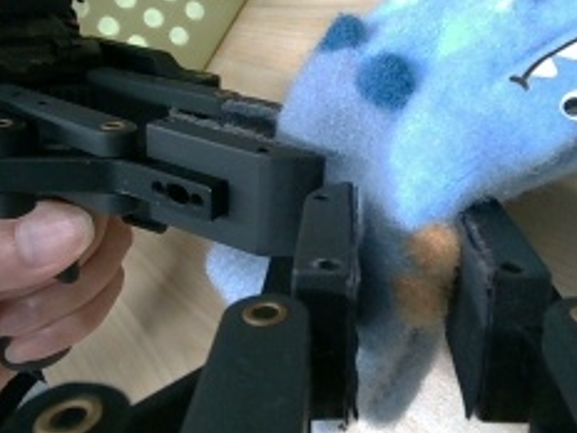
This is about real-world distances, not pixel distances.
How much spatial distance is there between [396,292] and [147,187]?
0.061m

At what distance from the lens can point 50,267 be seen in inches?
5.98

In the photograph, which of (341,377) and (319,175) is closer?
(341,377)

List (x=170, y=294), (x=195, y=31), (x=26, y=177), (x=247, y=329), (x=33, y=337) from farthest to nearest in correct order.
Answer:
1. (x=195, y=31)
2. (x=170, y=294)
3. (x=33, y=337)
4. (x=26, y=177)
5. (x=247, y=329)

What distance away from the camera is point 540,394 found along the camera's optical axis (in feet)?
0.217

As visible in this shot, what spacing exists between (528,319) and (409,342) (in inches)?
0.91

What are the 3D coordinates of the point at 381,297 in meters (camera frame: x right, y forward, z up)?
(0.016, 0.089, -0.013)

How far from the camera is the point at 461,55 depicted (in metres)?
0.094

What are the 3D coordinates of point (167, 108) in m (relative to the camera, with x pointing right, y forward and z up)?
(-0.035, 0.161, 0.032)

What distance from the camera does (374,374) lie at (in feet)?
0.290

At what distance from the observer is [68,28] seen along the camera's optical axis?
0.615 ft

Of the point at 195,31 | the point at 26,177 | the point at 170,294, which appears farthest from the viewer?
the point at 195,31

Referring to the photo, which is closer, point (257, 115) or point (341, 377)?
point (341, 377)

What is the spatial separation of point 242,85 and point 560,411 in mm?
225

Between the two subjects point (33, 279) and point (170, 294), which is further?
point (170, 294)

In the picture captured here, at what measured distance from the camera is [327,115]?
107 millimetres

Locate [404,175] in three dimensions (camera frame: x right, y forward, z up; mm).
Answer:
(20, 89, 7)

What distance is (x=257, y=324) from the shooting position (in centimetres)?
6.5

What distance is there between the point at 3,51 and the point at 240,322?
135mm

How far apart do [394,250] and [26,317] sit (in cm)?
14.3

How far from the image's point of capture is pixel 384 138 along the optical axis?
0.326ft

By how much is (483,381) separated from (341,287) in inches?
0.98

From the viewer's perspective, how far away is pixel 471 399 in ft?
0.255
